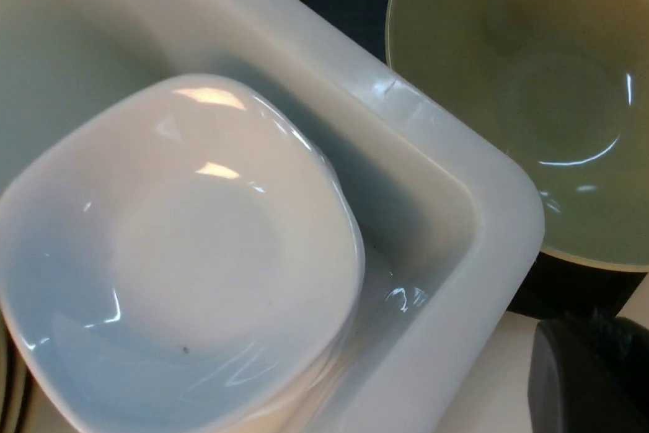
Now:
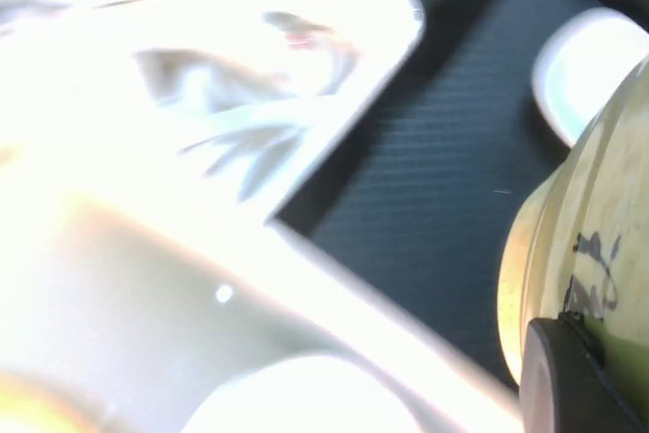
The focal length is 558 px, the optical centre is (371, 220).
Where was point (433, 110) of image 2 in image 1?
out of view
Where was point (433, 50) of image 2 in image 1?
out of view
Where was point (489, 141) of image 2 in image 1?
out of view
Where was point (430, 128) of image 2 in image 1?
out of view
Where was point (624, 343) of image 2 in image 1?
on the gripper
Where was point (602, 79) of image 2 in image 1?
out of view
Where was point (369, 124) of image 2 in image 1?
out of view
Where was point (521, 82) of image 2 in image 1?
out of view
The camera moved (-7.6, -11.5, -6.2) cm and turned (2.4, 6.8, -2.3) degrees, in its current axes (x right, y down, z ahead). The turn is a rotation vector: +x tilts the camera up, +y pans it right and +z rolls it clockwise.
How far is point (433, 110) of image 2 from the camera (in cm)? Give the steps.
Match in image 1: out of view, so can't triangulate
Depth ≈ 48.3 cm
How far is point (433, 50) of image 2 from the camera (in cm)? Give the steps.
Match in image 1: out of view, so can't triangulate
Depth ≈ 49.9 cm
